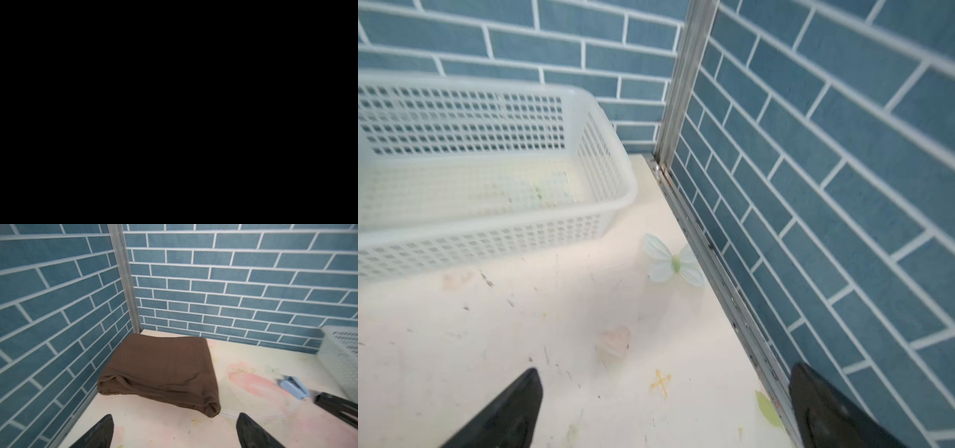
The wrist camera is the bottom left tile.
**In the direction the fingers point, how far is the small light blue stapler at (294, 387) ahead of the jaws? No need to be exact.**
approximately 208 mm

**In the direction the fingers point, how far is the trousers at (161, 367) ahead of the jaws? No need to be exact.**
approximately 277 mm

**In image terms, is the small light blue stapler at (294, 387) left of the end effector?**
no

